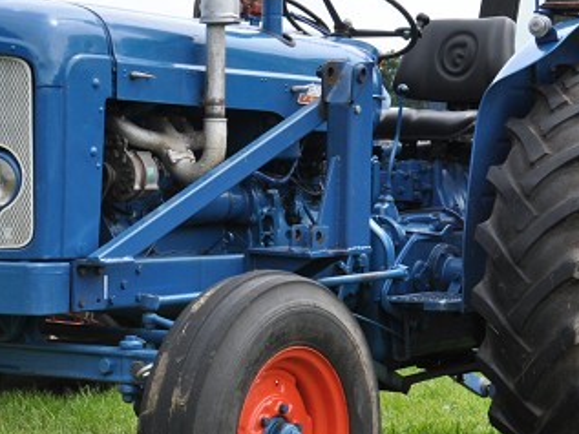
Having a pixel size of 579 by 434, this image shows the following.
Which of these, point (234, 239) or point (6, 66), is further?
point (234, 239)

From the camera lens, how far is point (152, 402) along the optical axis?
10.3ft

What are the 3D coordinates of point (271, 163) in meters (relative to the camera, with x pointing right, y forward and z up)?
(-0.06, 4.29, 0.16)

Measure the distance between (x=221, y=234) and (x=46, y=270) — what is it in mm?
801

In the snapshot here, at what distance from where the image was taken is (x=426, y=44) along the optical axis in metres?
5.27

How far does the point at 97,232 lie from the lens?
3643mm

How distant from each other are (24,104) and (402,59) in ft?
6.84

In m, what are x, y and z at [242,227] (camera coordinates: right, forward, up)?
(-0.14, 4.22, -0.03)

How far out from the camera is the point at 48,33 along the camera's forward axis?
3.55 m

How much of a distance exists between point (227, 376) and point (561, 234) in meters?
1.32

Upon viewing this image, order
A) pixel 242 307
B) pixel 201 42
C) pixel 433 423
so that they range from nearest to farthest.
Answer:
pixel 242 307, pixel 201 42, pixel 433 423

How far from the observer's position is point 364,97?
438 cm

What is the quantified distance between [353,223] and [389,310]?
40 cm

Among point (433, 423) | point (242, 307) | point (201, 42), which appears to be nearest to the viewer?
point (242, 307)

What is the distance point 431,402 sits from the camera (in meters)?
6.18

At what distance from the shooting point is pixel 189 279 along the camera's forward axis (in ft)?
12.7

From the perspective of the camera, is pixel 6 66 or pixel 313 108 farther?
pixel 313 108

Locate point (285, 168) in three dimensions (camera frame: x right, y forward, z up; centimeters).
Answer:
(-1, 433, 15)

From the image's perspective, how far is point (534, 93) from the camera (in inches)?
179

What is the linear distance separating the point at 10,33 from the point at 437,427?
104 inches

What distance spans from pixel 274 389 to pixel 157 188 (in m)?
0.72

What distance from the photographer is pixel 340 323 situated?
3558mm
